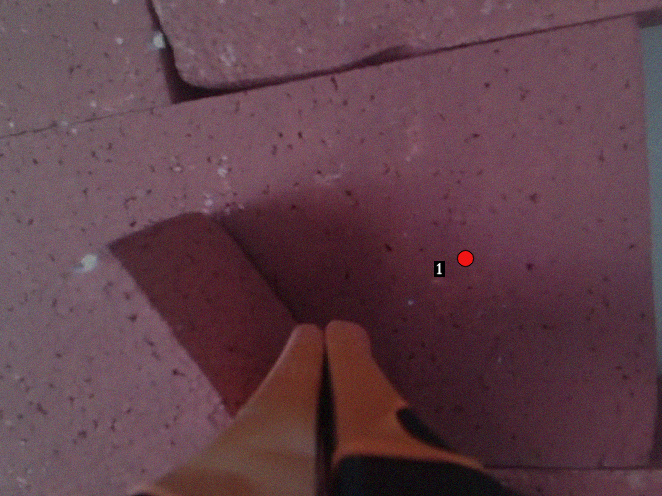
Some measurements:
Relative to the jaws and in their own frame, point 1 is 39 mm to the right, 14 mm up and 27 mm forward.
